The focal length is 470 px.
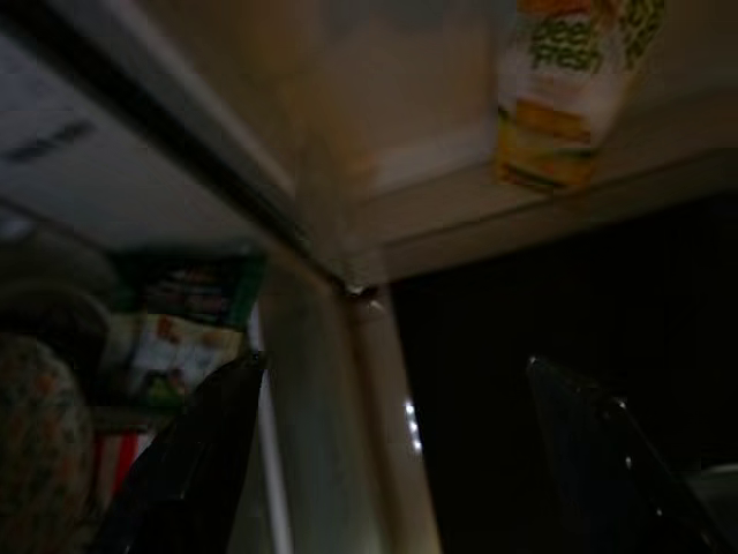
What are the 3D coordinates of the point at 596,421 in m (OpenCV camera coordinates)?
(0.040, 0.026, 0.083)

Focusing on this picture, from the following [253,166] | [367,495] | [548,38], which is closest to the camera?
[548,38]

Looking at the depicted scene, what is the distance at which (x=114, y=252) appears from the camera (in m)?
0.460

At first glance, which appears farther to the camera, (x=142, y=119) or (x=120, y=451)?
(x=120, y=451)

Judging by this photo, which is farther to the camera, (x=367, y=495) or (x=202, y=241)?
(x=367, y=495)

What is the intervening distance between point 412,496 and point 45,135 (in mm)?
642

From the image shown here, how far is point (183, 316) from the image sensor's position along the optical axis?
477 mm

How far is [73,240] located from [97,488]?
219 millimetres

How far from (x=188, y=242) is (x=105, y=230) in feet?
0.242

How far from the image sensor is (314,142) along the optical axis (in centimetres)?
41.1

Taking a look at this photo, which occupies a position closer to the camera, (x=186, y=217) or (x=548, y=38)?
(x=548, y=38)

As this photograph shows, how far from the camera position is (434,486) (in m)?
0.697

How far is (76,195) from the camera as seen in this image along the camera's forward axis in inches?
13.91

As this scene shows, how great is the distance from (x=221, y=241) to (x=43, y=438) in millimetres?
223

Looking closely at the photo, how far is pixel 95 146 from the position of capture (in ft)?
0.998

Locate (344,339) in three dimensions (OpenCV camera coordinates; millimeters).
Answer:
(-46, 103, 756)

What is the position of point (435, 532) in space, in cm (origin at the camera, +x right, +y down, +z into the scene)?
(9.1, 37.3, 67.9)

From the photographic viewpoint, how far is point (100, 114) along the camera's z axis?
0.282 metres

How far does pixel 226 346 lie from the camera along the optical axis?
0.474 meters

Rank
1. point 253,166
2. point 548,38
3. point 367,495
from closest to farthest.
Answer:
point 548,38
point 253,166
point 367,495

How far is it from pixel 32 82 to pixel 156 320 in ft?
0.873

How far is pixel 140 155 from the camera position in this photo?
1.062 ft

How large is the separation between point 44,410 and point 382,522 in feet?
1.605
